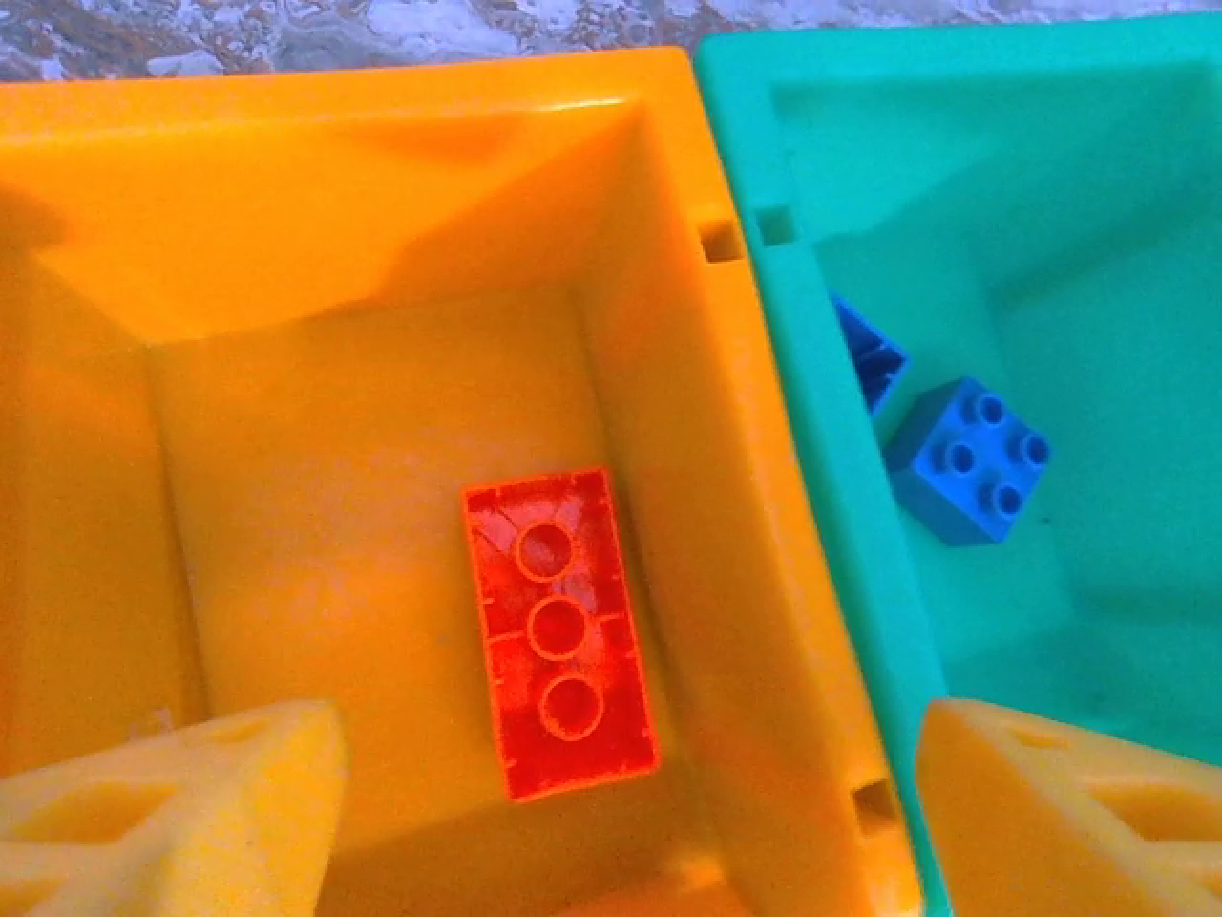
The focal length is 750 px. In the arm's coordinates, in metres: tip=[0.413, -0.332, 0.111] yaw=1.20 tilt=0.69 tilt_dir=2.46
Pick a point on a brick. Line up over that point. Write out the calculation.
Brick: at (558, 637)
Going straight down, the gripper lands at: (555, 693)
Offset right in the image ~ 0.000 m
Offset up in the image ~ 0.012 m
Image right, in the arm's axes = (cos(yaw), sin(yaw)) = (cos(1.20), sin(1.20)) = (0.362, 0.932)
Image up, in the arm's axes = (-sin(yaw), cos(yaw)) = (-0.932, 0.362)
Move = offset right * image right + offset up * image up = 0.000 * (0.362, 0.932) + 0.012 * (-0.932, 0.362) = (-0.011, 0.004) m
New position = tip + move = (0.413, -0.332) + (-0.011, 0.004) = (0.402, -0.328) m
Distance to move = sqrt((-0.011)**2 + 0.004**2) = 0.012 m
Lined up before moving (within 0.02 m)? 0.012 < 0.02, so yes
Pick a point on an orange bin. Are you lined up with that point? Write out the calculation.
Orange bin: at (382, 211)
Going straight down, the gripper lands at: (555, 693)
Offset right in the image ~ -0.037 m
Offset up in the image ~ 0.085 m
Image right, in the arm's axes = (cos(yaw), sin(yaw)) = (cos(1.20), sin(1.20)) = (0.362, 0.932)
Image up, in the arm's axes = (-sin(yaw), cos(yaw)) = (-0.932, 0.362)
Move = offset right * image right + offset up * image up = -0.037 * (0.362, 0.932) + 0.085 * (-0.932, 0.362) = (-0.093, -0.004) m
New position = tip + move = (0.413, -0.332) + (-0.093, -0.004) = (0.320, -0.336) m
Distance to move = sqrt((-0.093)**2 + (-0.004)**2) = 0.093 m
Lined up (within 0.02 m)? 0.093 >= 0.02, so no
